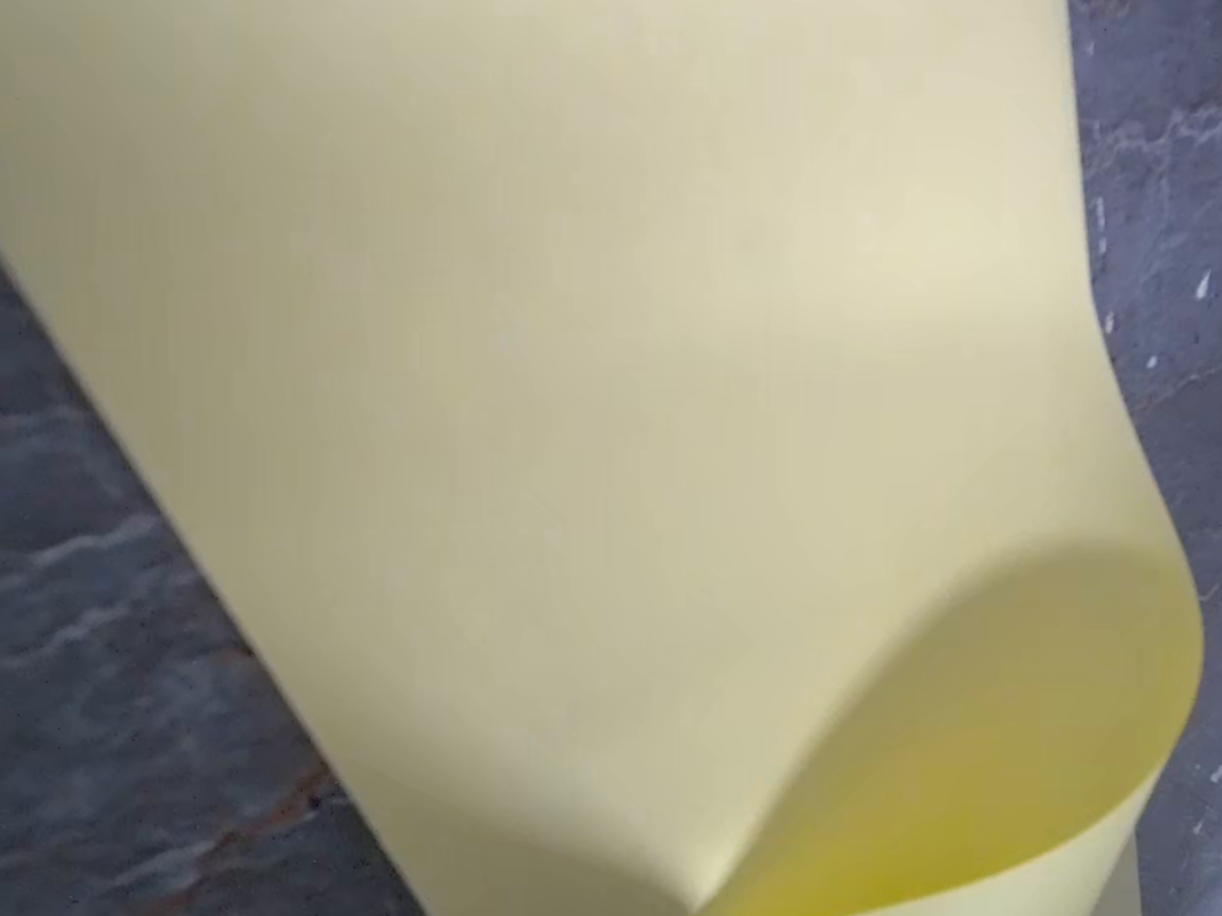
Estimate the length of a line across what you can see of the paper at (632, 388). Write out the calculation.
Physical span ~ 9.8 cm
Edge pixels: (251, 638), (1071, 103)
Span in pixels = sqrt((1071 - 251)**2 + (638 - 103)**2) = 979 px
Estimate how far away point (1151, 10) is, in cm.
9.6
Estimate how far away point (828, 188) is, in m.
0.079
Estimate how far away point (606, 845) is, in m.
0.085
